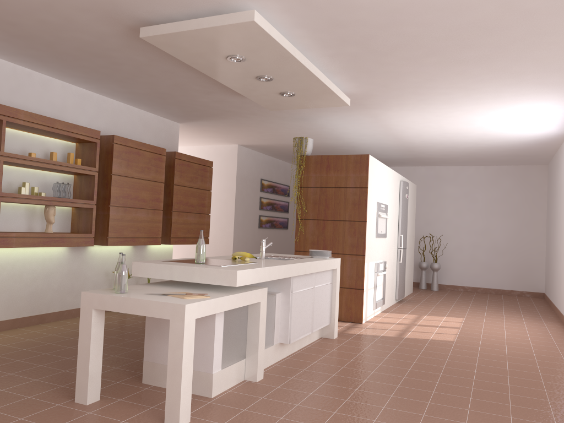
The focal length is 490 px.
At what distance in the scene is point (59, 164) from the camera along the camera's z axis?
15.2ft

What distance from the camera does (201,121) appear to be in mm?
6771

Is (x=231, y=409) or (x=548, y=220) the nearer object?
(x=231, y=409)

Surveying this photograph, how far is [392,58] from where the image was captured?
156 inches

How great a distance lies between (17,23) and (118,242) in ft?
8.09

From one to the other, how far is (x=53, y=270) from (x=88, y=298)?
8.24 feet

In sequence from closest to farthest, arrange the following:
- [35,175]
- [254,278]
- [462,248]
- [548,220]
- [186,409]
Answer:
[186,409] < [254,278] < [35,175] < [548,220] < [462,248]

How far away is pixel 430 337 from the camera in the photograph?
16.8 feet

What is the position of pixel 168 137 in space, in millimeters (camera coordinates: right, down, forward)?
(-1565, -1012, 6719)

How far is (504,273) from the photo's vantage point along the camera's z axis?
371 inches

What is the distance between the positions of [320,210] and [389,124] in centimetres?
151

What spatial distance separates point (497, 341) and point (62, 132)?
4.84 metres

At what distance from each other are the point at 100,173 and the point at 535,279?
313 inches

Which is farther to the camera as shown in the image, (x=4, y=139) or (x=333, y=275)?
(x=333, y=275)

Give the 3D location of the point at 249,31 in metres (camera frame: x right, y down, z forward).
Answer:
(-0.21, -1.19, 3.22)

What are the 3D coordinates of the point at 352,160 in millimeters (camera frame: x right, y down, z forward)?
(844, -613, 5873)

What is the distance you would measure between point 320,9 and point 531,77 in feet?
7.39

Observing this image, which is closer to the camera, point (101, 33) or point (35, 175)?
point (101, 33)

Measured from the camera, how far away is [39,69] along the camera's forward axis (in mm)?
4704

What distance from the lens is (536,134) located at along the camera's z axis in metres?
6.57

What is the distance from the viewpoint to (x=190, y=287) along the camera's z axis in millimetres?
3283

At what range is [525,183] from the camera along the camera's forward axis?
9.34 meters

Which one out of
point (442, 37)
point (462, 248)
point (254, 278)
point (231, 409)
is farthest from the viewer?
point (462, 248)
